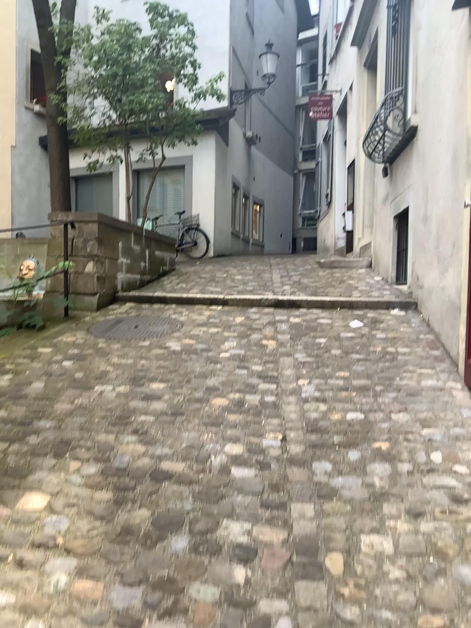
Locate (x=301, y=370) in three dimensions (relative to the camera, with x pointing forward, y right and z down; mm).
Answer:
(3070, 396, 373)

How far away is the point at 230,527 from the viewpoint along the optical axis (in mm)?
1728

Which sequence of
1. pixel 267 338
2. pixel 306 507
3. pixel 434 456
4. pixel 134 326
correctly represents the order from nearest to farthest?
pixel 306 507 → pixel 434 456 → pixel 267 338 → pixel 134 326

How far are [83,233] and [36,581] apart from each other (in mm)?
3537

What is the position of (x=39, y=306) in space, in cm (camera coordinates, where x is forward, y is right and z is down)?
(432, -162, 0)

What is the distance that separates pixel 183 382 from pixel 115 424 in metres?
0.57

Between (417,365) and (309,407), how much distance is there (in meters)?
0.88

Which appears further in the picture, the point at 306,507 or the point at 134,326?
the point at 134,326

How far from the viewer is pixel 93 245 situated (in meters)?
4.63

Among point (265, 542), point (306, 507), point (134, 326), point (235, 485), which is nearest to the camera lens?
point (265, 542)

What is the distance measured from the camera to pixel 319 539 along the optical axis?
1.67 m

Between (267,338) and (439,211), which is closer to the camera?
(267,338)

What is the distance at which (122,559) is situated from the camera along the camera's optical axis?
1.58 m

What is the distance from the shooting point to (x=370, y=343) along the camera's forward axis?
352 cm

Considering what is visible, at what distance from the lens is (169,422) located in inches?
95.3

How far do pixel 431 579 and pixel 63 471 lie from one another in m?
1.34

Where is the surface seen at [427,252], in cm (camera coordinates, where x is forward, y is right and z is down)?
(418, 154, -44)

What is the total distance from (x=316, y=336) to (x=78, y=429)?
1908mm

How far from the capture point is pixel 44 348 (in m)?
3.41

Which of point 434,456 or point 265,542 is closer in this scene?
point 265,542

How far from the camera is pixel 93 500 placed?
185 cm

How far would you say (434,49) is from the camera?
3.60m

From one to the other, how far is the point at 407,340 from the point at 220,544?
231 cm
